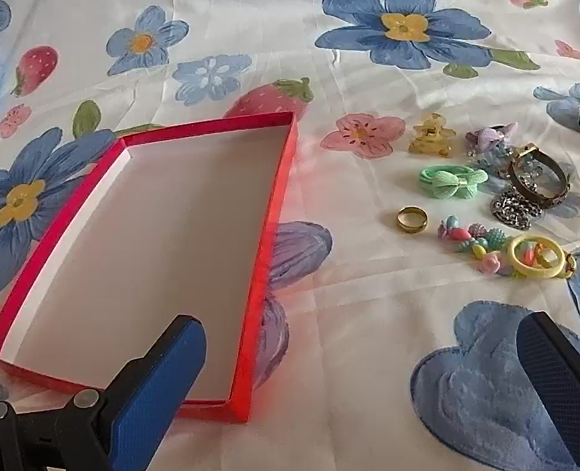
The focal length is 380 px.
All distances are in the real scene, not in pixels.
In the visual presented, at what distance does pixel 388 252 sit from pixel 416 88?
0.24m

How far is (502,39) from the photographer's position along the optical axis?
0.49m

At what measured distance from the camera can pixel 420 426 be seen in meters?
0.15

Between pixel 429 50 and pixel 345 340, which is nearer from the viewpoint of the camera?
pixel 345 340

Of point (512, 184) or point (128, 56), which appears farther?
point (128, 56)

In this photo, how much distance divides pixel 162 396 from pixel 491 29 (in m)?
0.67

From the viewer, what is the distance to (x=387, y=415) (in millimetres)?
162

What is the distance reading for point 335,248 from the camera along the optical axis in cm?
25.7

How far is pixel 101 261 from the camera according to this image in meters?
0.29

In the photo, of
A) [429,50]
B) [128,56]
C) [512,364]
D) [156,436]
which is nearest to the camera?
[156,436]

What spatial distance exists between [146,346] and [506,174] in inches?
12.34

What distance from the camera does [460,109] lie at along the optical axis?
1.167ft

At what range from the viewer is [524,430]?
13.6cm

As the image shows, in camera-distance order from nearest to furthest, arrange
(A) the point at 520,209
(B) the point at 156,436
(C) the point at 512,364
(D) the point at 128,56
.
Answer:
(B) the point at 156,436 → (C) the point at 512,364 → (A) the point at 520,209 → (D) the point at 128,56

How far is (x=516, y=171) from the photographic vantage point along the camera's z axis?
0.926 feet

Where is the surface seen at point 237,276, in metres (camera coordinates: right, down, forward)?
(-0.036, 0.028, 0.255)

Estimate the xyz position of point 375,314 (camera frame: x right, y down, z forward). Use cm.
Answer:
(4.7, 4.5, 21.0)

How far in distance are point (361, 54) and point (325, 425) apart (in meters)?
0.48

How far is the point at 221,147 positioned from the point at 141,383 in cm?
32.9

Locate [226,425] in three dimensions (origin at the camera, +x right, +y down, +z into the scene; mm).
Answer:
(-36, 96, 176)

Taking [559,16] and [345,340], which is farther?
[559,16]

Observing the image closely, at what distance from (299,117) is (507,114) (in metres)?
0.23

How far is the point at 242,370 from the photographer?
180mm
